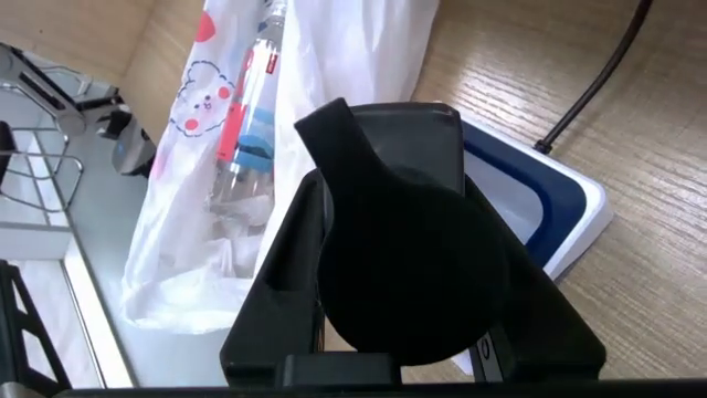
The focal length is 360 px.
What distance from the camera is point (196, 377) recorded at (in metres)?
1.42

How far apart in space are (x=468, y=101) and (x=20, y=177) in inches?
132.77

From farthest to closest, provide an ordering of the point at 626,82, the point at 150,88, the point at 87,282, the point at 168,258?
the point at 87,282, the point at 150,88, the point at 168,258, the point at 626,82

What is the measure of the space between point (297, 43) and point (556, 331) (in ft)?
0.68

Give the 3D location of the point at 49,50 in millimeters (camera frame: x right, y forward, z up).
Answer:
(-447, 528, 214)

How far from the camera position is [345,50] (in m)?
0.22

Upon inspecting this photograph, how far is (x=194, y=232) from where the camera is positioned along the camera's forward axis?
0.32m

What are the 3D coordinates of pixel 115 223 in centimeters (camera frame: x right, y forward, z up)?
(-135.4, 204.5, -16.1)

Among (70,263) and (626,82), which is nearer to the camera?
(626,82)

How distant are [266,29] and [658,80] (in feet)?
0.94

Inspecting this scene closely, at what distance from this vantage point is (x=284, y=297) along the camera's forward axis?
0.08 meters

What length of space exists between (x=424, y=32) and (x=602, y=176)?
0.14 metres

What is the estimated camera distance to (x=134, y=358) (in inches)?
66.12

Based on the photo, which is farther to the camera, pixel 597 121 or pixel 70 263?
pixel 70 263

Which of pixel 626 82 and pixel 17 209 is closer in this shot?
pixel 626 82

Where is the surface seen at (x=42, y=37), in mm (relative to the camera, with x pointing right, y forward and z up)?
(-445, 515, 227)

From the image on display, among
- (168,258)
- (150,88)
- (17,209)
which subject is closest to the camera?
(168,258)

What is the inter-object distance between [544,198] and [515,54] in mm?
130

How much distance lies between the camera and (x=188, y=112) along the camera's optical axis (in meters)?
0.34

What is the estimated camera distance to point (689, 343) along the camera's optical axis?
16.5 centimetres

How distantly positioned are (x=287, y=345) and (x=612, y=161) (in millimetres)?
203

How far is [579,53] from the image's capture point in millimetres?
212

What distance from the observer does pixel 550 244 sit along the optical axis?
14.5 centimetres
